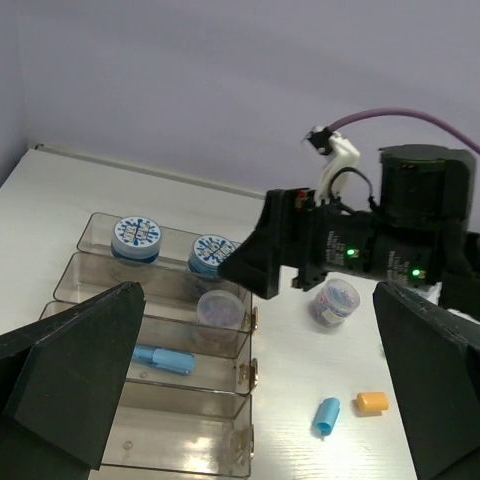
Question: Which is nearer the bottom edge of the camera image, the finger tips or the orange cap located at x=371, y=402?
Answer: The orange cap located at x=371, y=402 is closer to the bottom edge than the finger tips.

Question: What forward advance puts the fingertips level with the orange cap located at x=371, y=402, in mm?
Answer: Approx. 77mm.

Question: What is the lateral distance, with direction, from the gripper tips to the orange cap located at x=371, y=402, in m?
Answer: Looks like 0.133m right.

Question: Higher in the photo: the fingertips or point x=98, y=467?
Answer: In the photo, the fingertips appear higher than point x=98, y=467.

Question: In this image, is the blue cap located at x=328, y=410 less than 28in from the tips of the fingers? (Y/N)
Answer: Y

